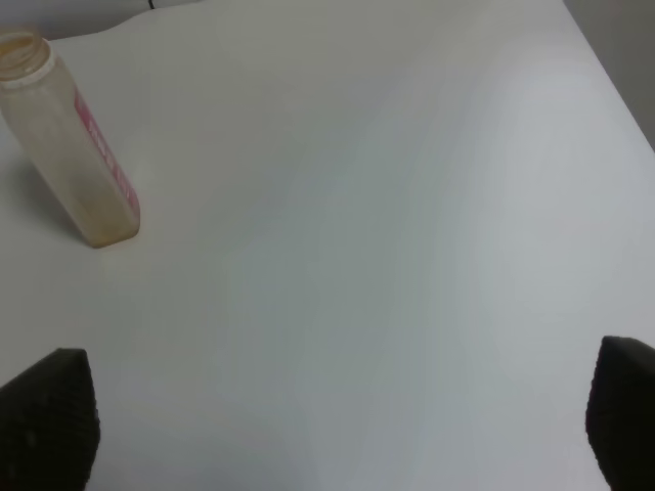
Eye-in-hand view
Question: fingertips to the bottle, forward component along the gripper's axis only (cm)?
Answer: ~24.6 centimeters

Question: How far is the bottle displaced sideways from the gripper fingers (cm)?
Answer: 14.8 centimeters to the left

